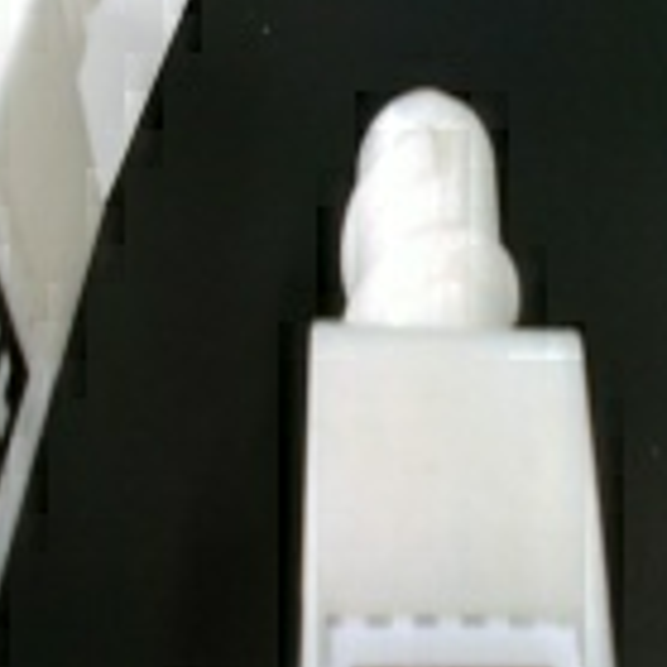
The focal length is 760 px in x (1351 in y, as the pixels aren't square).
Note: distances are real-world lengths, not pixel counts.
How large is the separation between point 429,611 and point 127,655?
51 millimetres

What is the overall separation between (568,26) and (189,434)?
0.083 meters

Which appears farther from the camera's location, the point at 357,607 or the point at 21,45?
the point at 21,45

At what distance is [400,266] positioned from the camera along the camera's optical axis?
0.086m

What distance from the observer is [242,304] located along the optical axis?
0.399ft

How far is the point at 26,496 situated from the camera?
0.111 metres

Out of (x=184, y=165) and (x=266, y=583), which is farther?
(x=184, y=165)

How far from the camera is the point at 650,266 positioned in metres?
0.126

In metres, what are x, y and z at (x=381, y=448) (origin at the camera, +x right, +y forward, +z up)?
(0.005, 0.074, -0.006)

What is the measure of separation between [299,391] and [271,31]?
43mm

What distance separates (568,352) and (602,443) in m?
0.044

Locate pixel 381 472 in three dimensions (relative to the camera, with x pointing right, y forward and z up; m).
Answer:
(0.005, 0.073, -0.008)

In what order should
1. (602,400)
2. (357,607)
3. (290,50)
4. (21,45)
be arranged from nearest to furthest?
(357,607), (21,45), (602,400), (290,50)

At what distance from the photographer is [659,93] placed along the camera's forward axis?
138 millimetres

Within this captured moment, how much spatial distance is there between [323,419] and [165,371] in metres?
0.049

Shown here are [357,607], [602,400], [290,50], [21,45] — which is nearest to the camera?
[357,607]

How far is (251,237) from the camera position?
0.412 ft

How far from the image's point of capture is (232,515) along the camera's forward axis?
11.0cm

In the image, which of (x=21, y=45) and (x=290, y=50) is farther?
(x=290, y=50)

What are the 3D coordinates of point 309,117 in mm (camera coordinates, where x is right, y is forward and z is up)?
(-4, 134, 21)

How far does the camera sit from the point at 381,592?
0.070 meters

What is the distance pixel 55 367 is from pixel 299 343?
3.5cm

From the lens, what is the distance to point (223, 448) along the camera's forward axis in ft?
0.373
